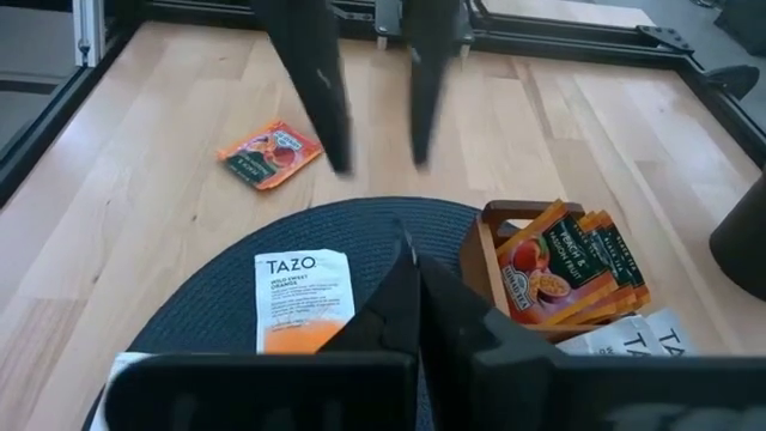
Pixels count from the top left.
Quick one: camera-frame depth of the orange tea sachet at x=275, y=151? In camera coordinates, the orange tea sachet at x=275, y=151 has a depth of 13.9 in.
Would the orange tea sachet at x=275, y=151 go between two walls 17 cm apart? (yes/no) yes
